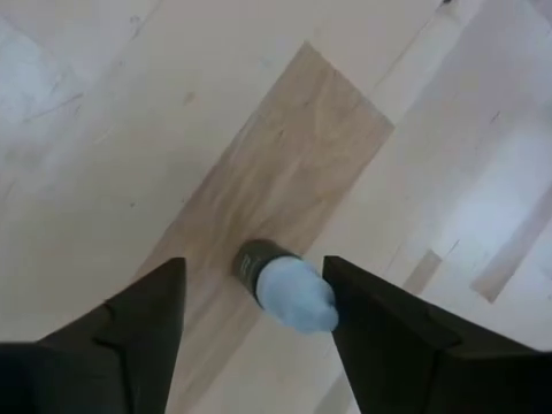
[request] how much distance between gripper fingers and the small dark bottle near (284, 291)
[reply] 0.5 inches
